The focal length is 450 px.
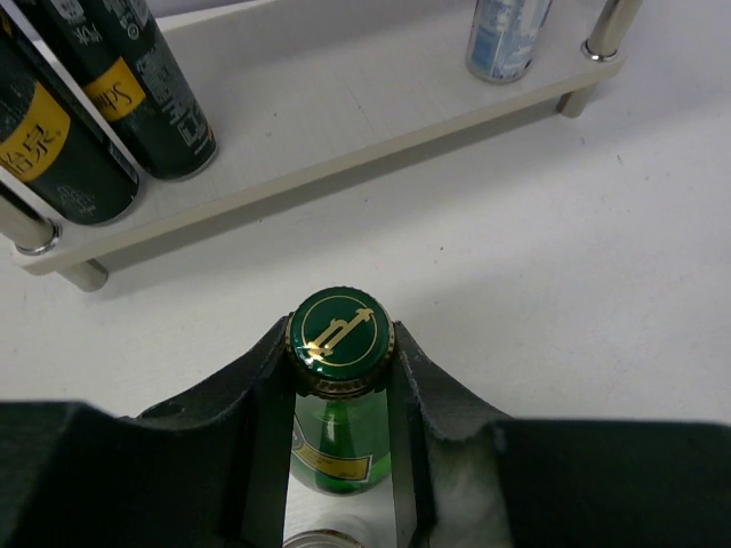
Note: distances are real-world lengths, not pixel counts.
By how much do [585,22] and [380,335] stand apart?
408mm

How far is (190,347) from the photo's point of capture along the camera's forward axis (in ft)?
1.10

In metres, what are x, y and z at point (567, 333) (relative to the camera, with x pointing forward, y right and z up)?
(0.335, 0.153, -0.043)

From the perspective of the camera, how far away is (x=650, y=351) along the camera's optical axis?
0.33 meters

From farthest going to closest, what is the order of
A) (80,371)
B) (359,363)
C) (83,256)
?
1. (80,371)
2. (83,256)
3. (359,363)

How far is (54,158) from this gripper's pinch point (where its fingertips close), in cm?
20.7

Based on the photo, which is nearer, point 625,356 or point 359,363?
point 359,363

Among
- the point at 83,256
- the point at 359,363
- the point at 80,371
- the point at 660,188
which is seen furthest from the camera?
the point at 660,188

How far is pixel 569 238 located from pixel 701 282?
0.11 metres

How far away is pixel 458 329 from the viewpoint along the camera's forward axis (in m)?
0.34

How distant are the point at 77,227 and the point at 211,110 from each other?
0.436ft

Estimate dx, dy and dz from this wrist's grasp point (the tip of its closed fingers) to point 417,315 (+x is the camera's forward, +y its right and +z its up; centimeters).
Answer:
(19.4, 4.7, -1.2)

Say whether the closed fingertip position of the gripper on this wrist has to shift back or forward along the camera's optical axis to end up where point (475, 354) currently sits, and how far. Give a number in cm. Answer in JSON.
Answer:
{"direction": "forward", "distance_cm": 18.0}

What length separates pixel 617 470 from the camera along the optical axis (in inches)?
1.29

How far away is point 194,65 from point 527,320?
341 mm

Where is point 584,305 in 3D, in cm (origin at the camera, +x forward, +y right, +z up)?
(34.5, 17.1, -2.2)

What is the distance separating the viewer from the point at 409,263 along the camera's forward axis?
0.36 meters

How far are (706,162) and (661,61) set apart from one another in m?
0.13

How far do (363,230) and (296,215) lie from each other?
60mm

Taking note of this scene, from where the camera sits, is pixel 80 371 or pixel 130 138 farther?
pixel 80 371

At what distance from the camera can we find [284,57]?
375 mm

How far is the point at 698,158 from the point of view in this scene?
1.327 ft

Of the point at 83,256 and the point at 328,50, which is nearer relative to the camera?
the point at 83,256

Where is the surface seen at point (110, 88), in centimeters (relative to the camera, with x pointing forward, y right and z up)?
(24.3, -14.0, 10.4)

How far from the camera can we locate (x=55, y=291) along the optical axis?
1.170 feet

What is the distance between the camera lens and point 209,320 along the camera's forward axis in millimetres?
345

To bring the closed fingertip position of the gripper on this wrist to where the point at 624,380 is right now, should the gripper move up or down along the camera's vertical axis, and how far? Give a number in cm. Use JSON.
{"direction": "down", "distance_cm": 5.7}
